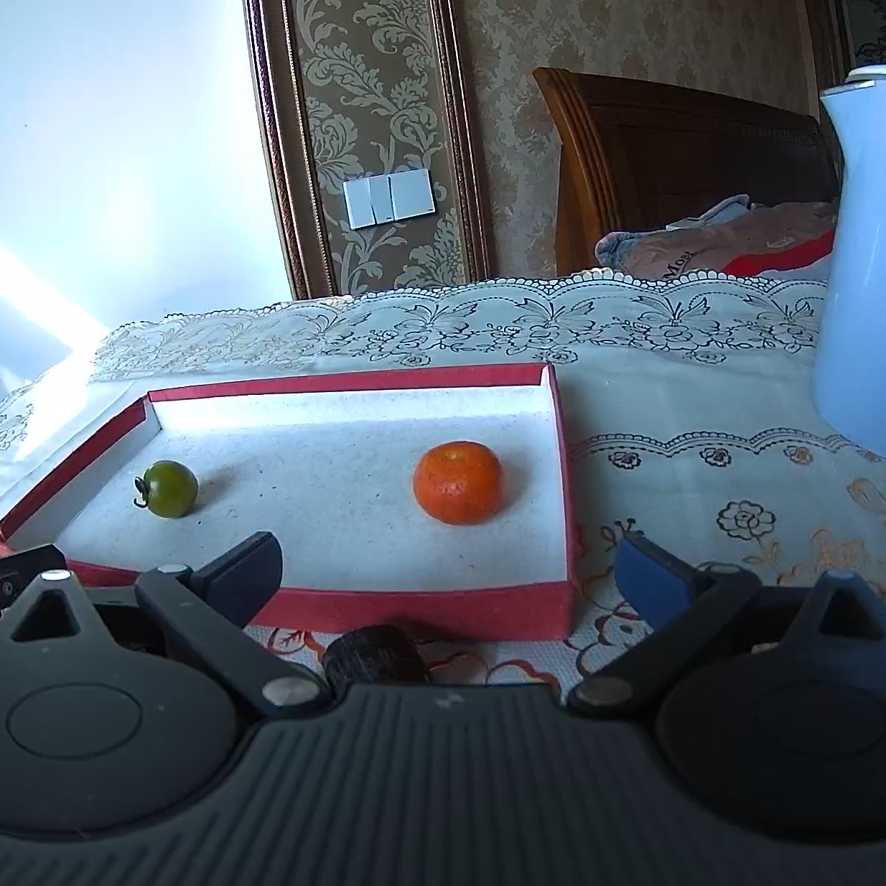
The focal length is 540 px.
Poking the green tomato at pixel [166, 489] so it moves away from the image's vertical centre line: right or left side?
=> right
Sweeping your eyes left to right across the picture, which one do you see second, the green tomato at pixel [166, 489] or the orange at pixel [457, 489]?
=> the orange
